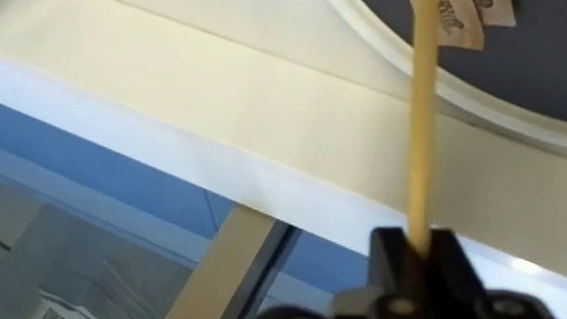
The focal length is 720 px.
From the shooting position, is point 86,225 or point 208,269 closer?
point 208,269

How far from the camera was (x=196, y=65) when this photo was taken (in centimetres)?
65.5

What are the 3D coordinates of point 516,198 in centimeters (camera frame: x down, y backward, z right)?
(3.1, -56.9, 18.3)

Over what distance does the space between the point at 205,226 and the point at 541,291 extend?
37.4 centimetres

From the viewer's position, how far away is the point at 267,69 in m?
0.646

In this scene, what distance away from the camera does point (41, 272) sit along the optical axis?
3.516 ft

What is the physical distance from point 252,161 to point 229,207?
0.139 metres

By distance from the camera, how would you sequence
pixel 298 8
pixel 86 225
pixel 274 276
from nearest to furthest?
pixel 298 8 → pixel 274 276 → pixel 86 225

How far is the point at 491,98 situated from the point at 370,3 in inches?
4.48

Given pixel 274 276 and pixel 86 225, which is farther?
pixel 86 225

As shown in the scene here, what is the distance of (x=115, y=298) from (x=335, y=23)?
2.157 feet

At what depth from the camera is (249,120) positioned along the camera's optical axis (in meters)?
0.623

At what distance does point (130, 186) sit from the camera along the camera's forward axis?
2.658 ft

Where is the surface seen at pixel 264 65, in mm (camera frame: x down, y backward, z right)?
(-83, -648, -17)

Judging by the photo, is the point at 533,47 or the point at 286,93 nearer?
the point at 533,47

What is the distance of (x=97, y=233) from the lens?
3.289 feet

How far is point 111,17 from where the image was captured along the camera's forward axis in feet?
2.261

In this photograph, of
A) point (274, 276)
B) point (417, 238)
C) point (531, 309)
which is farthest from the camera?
point (274, 276)

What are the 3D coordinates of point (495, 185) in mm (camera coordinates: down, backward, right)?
(21, -575, 168)

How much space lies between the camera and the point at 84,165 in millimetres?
833

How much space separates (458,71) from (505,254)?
0.470 ft

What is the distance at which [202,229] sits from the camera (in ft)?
2.643

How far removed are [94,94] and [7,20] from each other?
0.130 meters
